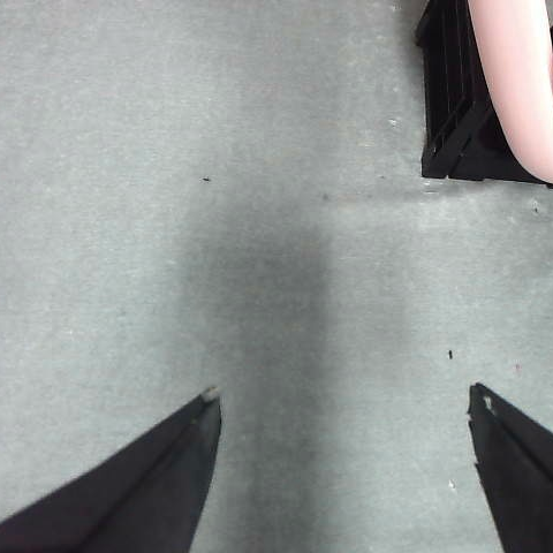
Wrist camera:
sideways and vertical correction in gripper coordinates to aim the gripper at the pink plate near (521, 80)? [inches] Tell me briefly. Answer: Shift 2.8 inches right and 2.8 inches up.
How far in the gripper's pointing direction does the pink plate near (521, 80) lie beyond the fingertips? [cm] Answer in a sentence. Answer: Counting only the direction the gripper points, the pink plate near (521, 80) is ahead of the jaw tips by 13.0 centimeters.
